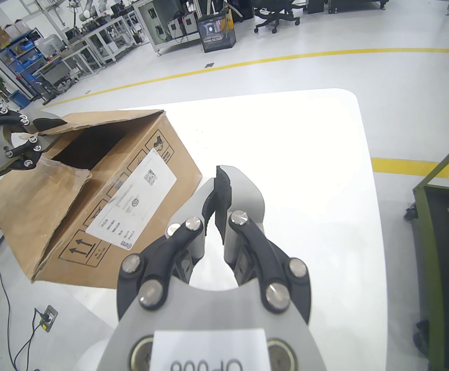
Prompt: Could you tell me how long the white label at 119,224 is in the real world, in millimeters? Digits only.
Response: 124

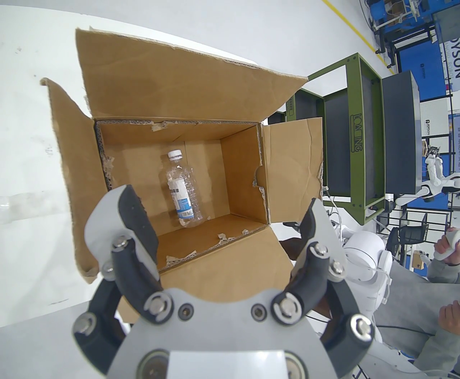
Prompt: Could you tell me how long the bottle at 179,175 is in the real world, in millimeters? Digits only.
Response: 184

